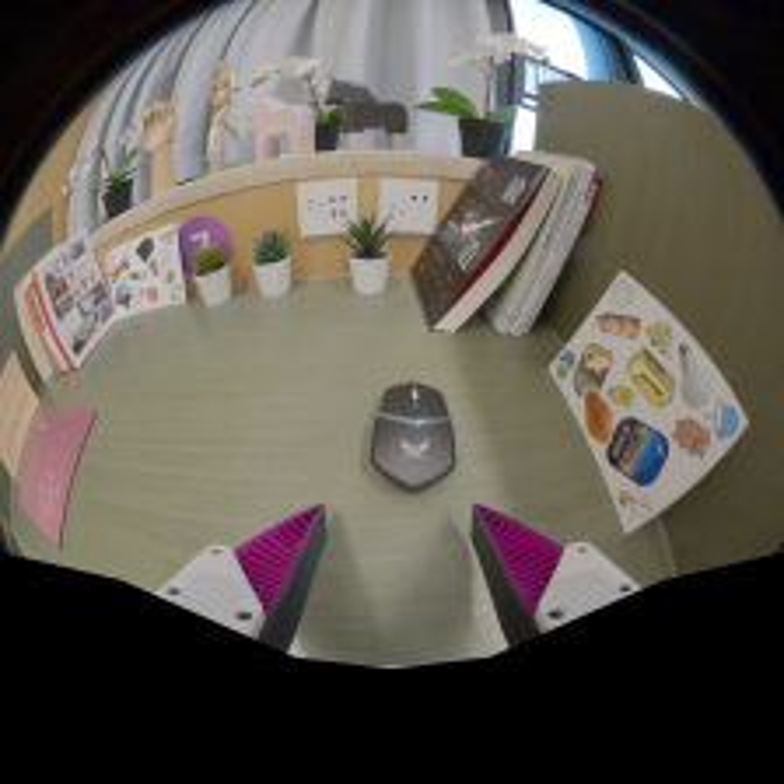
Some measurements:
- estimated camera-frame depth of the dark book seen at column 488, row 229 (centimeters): 30.5
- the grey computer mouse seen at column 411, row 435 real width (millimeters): 58
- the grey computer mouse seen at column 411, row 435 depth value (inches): 8.8
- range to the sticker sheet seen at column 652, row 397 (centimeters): 19.2
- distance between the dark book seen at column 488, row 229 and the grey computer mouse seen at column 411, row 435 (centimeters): 25.2
